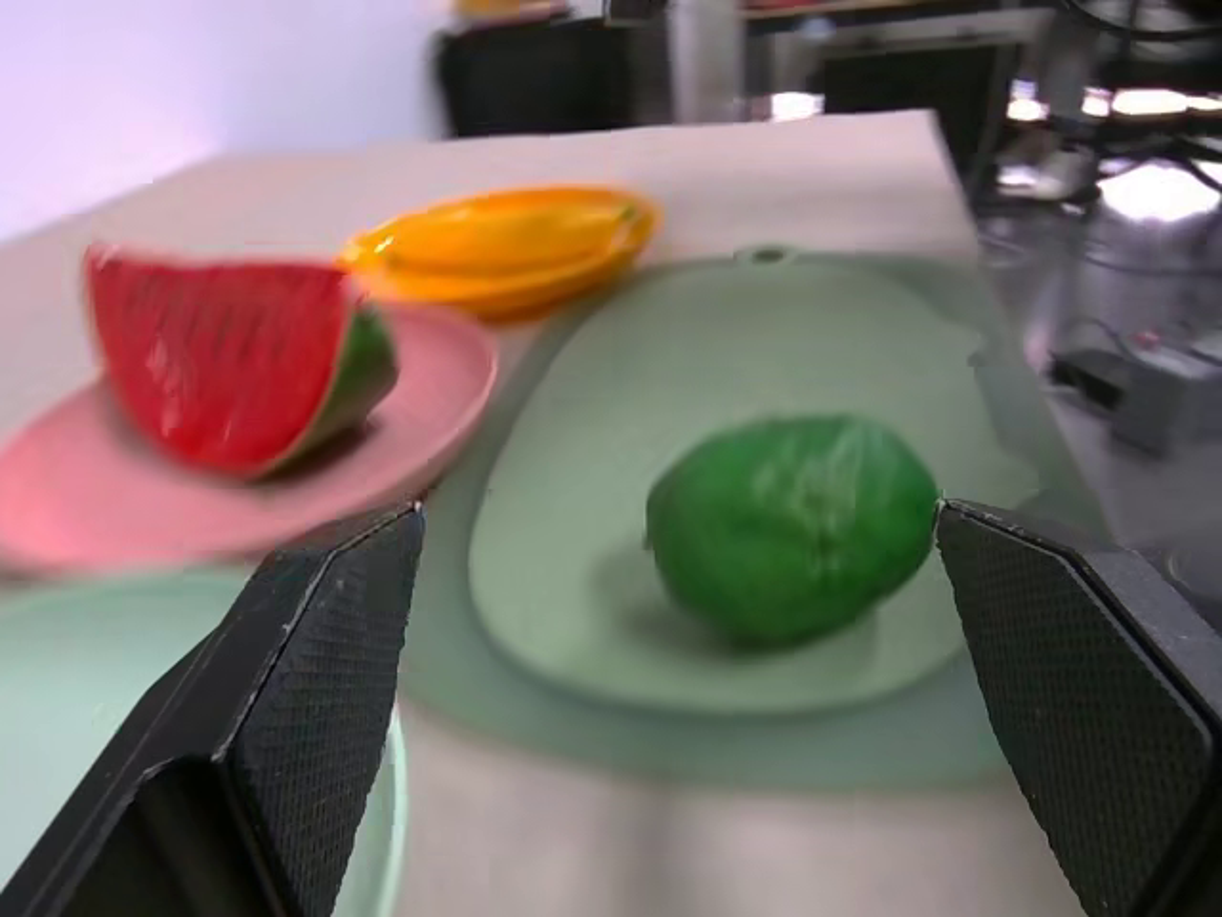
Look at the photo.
Question: First claim: the green fruit at pixel column 787, row 524 is nearer the camera than the watermelon wedge. Second claim: the watermelon wedge is nearer the camera than the green fruit at pixel column 787, row 524. Which is false, the first claim or the second claim?
Answer: the second claim

Question: If a lamp at the camera lit two equally pale objects, which would get more light, the green fruit at pixel column 787, row 524 or the watermelon wedge?
Answer: the green fruit

Question: If x-coordinates increased from the right edge toward the left edge, would the watermelon wedge have a higher x-coordinate than the green fruit at pixel column 787, row 524?
Answer: yes

Question: If you nudge a selection box from the green fruit at pixel column 787, row 524 to the watermelon wedge on this image using arrow keys, do you press left or right?
Answer: left

